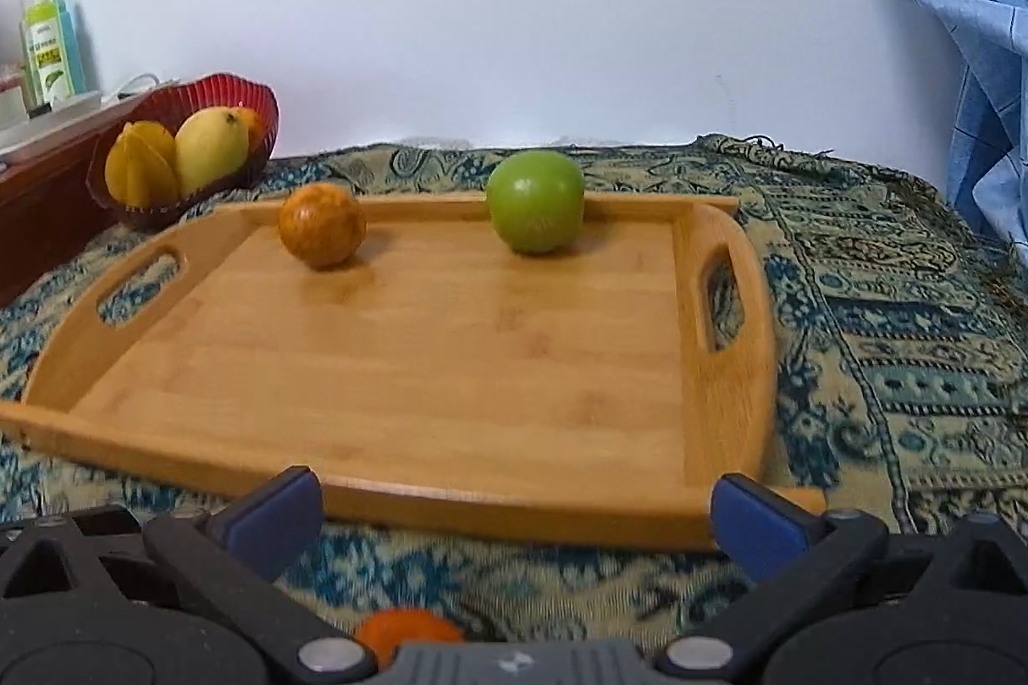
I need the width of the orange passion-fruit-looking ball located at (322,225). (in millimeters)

51 mm.

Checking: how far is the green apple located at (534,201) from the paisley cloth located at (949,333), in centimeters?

24.3 cm.

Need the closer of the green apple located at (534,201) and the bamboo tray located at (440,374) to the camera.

The bamboo tray.

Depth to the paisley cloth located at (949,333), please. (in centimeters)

28.9 cm.

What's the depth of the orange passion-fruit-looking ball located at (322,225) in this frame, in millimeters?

349 mm.

